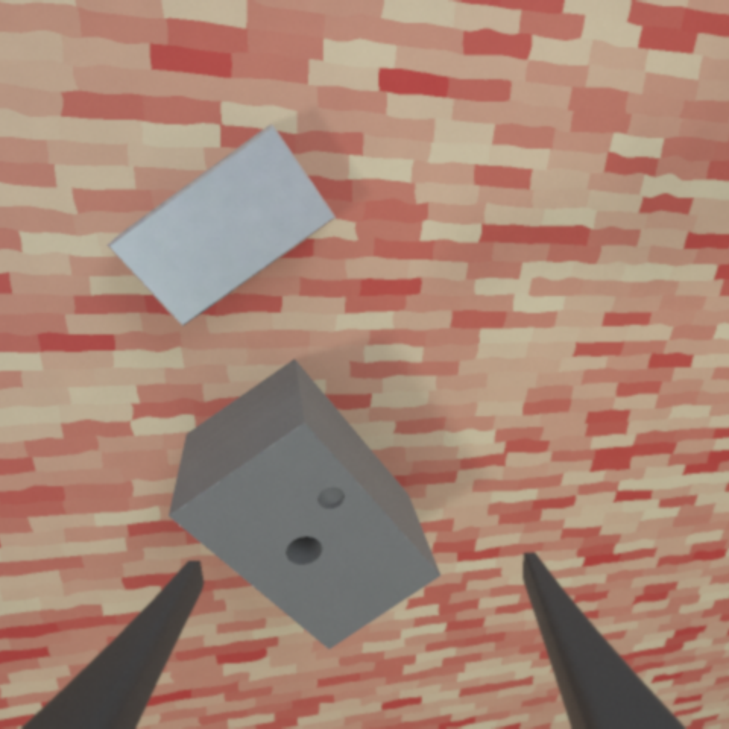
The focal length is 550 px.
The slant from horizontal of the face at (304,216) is 0°.
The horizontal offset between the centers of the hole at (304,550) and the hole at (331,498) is 2.7 cm.
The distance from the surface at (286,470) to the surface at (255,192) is 10.0 cm.
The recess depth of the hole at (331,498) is 0.3 cm.
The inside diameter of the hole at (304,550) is 1.4 cm.
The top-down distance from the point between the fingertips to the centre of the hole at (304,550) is 6.4 cm.
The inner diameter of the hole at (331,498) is 1.0 cm.
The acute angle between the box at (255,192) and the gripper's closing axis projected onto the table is 31°.
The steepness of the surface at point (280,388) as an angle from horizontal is 90°.
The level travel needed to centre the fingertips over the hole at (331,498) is 3.9 cm.
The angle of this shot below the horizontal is 64°.
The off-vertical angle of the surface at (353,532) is 90°.
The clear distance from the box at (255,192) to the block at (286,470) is 4.5 cm.
